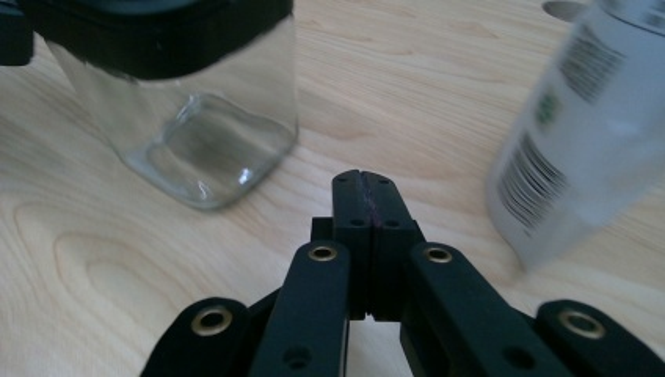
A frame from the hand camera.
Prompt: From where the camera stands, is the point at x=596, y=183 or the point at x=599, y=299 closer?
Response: the point at x=596, y=183

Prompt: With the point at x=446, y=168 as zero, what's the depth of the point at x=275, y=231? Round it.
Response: -0.03 m

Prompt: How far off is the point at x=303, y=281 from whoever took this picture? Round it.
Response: 0.06 m

